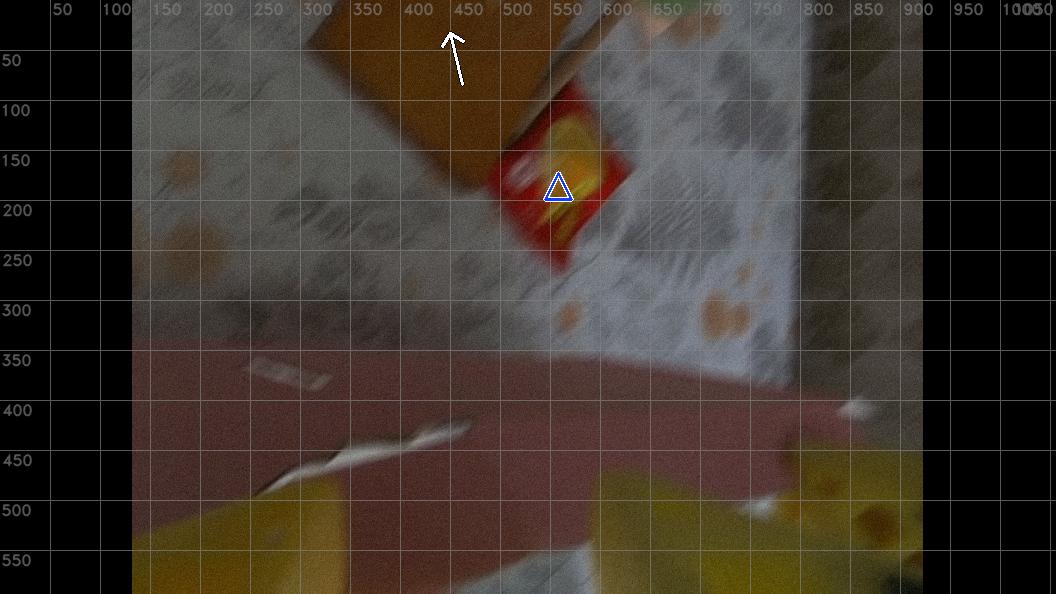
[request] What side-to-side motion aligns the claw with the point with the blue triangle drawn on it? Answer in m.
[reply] It's 0.061 meters to the right.
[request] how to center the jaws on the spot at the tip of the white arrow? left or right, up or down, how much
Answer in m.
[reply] Shift it 0.006 meters to the left and 0.011 meters up.
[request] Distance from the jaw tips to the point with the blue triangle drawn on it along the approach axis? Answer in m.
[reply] 0.343 meters forward.
